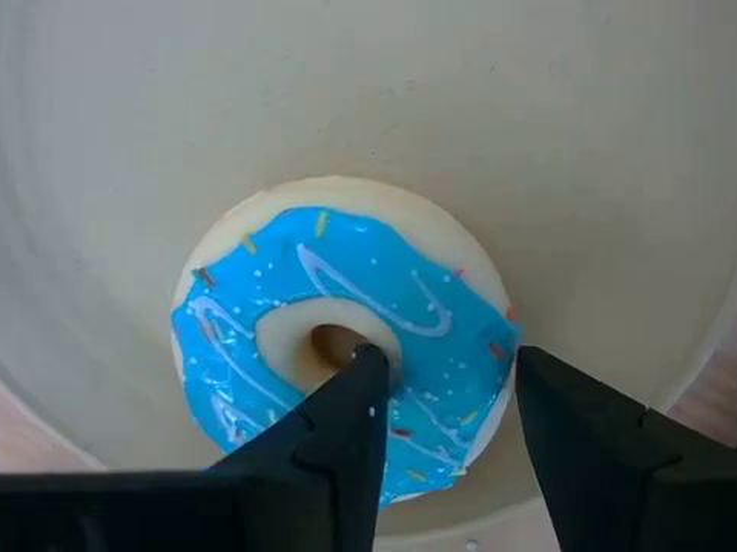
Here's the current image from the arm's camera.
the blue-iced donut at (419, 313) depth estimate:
10 cm.
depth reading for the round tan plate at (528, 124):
11 cm.
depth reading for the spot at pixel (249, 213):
10 cm.
